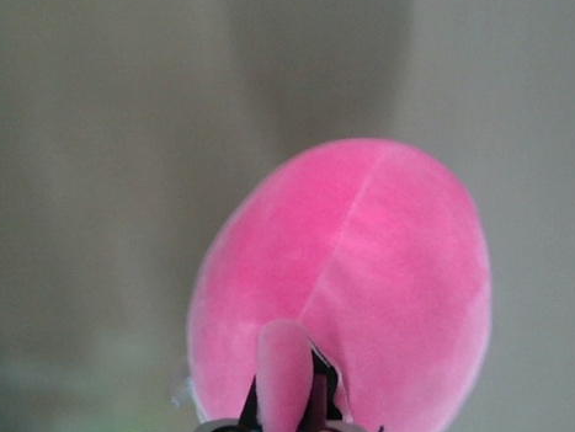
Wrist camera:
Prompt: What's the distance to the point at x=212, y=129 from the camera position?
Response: 54.4 centimetres

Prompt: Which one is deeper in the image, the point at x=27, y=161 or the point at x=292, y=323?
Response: the point at x=27, y=161

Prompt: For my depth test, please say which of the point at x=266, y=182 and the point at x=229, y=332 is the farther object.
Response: the point at x=266, y=182

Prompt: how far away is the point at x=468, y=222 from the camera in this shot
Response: 36.9 centimetres

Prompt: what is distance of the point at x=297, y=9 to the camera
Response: 47.4 centimetres

